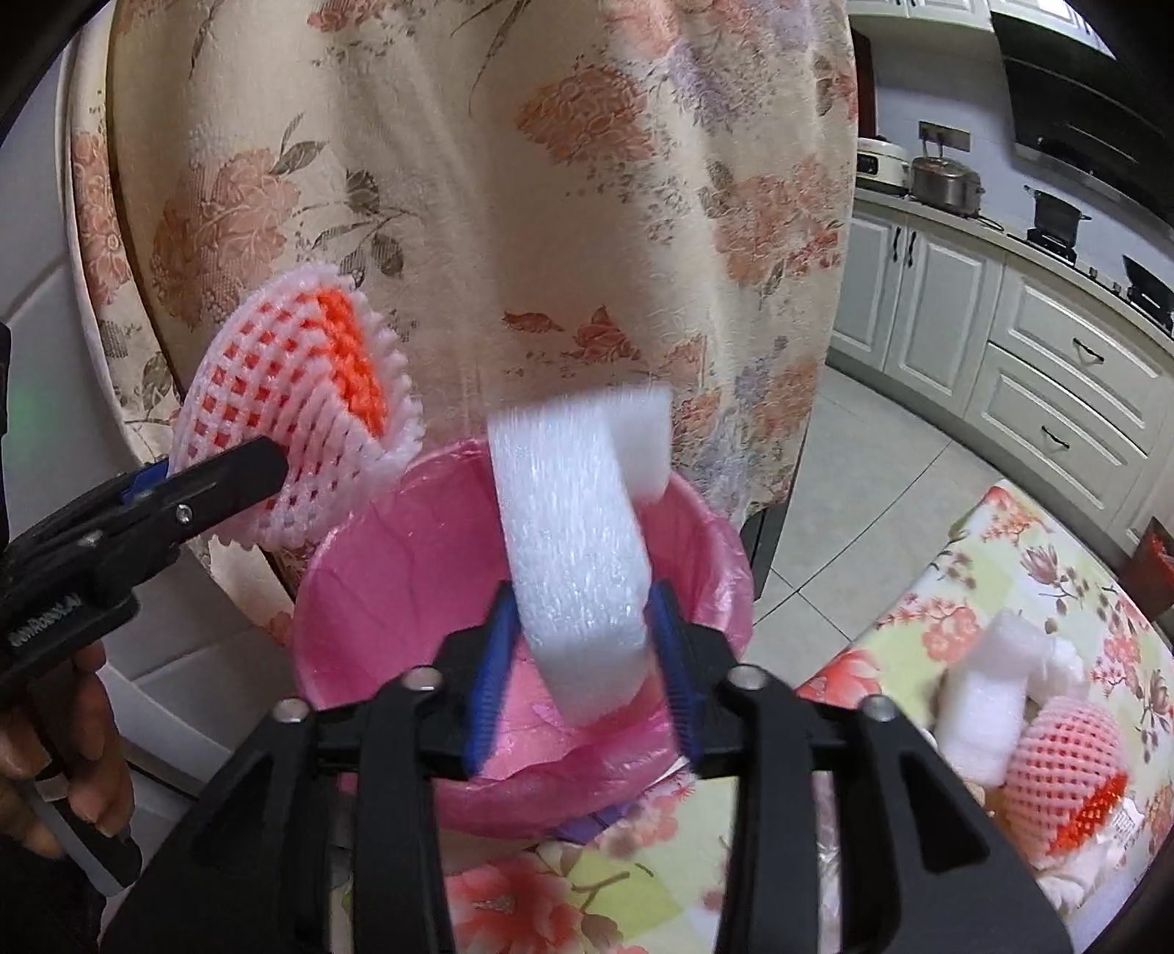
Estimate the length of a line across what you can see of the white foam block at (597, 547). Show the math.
True size ≈ 9.6 cm
Edges: (576, 397), (621, 705)
Size in the image = √((621 − 576)² + (705 − 397)²) = 311 px
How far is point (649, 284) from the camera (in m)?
0.28
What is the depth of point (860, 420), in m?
1.42
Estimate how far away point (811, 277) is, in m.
0.41
